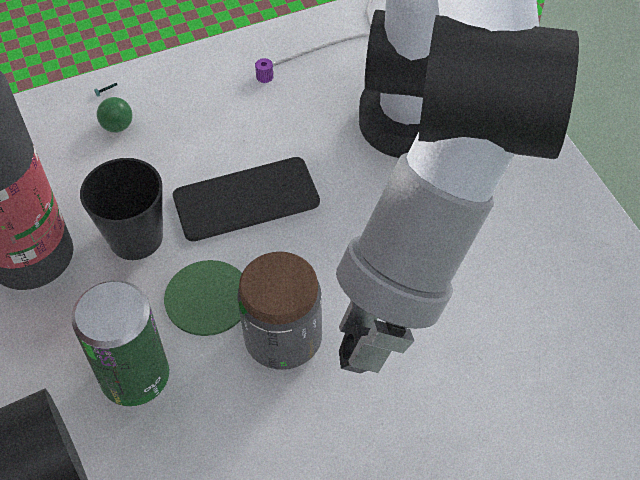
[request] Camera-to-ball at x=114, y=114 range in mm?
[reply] 1027
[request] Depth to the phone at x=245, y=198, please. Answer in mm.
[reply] 990
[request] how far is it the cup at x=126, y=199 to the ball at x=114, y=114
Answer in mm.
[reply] 118
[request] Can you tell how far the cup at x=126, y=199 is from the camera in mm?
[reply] 964
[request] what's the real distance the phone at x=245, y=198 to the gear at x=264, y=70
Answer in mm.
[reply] 180
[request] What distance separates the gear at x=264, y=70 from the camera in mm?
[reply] 1083
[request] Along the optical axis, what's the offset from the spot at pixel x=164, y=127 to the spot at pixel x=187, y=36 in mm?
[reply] 1275
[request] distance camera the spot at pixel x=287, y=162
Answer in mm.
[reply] 1018
